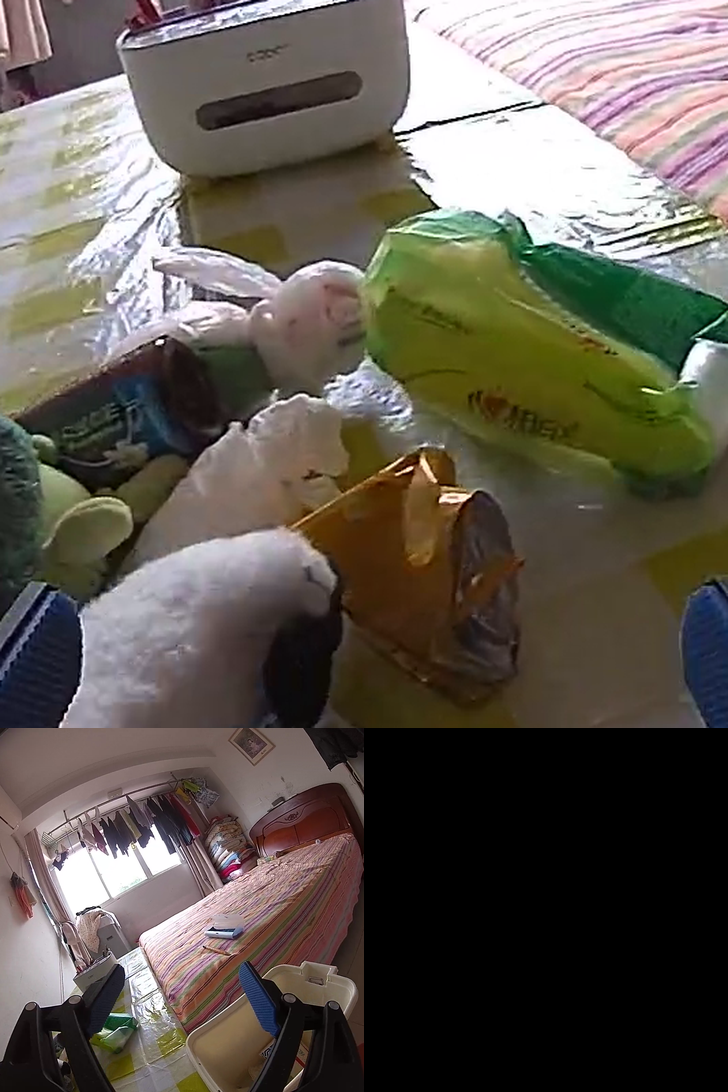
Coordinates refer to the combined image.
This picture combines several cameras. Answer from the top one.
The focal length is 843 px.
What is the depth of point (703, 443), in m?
0.248
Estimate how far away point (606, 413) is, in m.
0.258
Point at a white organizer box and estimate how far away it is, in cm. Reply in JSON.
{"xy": [263, 81], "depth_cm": 53.0}
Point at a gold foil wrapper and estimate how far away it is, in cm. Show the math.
Location: (429, 573)
Endpoints: (370, 475), (503, 688)
Apparent size = √((503 − 370)² + (688 − 475)²) = 251 px
True size ≈ 7.0 cm
Depth = focal length × true size ÷ apparent size = 843 × 7.0 ÷ 251 = 23.5 cm
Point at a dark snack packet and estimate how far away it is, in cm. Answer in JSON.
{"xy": [128, 416], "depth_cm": 27.6}
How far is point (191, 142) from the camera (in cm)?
55.1
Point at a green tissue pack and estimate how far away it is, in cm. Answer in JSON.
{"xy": [551, 353], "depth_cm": 25.9}
